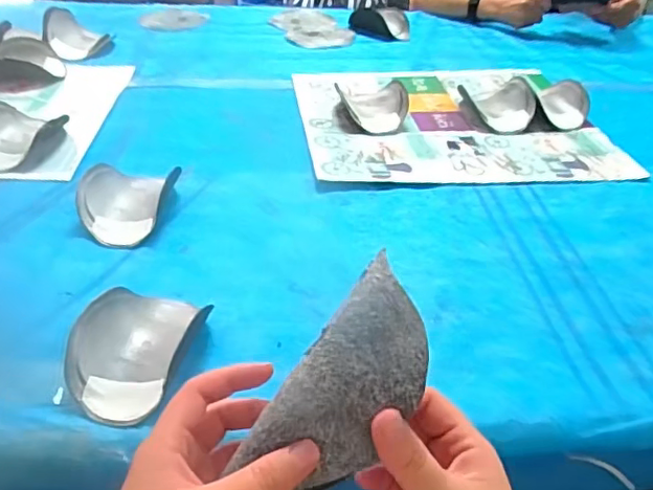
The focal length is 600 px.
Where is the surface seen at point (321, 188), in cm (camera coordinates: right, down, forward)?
(-0.6, -7.3, 77.7)

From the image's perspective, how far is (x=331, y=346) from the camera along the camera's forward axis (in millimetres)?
303

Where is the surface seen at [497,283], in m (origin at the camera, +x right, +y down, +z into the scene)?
(0.181, 0.040, 0.631)

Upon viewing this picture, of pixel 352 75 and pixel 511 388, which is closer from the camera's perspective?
pixel 511 388

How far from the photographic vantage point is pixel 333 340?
0.304 meters

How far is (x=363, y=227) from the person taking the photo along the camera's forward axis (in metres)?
0.697

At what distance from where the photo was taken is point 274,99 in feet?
3.247

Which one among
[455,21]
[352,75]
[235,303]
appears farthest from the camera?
[455,21]

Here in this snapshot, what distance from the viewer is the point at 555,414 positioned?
1.620 feet

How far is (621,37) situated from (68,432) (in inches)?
54.49

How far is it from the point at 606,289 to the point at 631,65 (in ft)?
2.420

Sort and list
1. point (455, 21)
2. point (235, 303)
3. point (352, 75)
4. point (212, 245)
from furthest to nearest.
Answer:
point (455, 21) → point (352, 75) → point (212, 245) → point (235, 303)

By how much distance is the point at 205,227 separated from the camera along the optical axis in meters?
0.700

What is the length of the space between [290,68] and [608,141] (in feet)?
1.839

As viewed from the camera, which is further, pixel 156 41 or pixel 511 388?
pixel 156 41

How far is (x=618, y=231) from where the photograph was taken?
2.356 feet

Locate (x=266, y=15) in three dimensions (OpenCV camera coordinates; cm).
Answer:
(-13.8, -52.9, 137.2)

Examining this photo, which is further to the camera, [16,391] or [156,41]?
[156,41]

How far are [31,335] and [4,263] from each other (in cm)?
12.2

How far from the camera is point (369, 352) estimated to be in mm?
295

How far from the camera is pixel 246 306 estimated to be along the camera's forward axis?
1.953 feet

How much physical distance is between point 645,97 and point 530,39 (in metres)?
0.344

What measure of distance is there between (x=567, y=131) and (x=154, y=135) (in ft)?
2.070
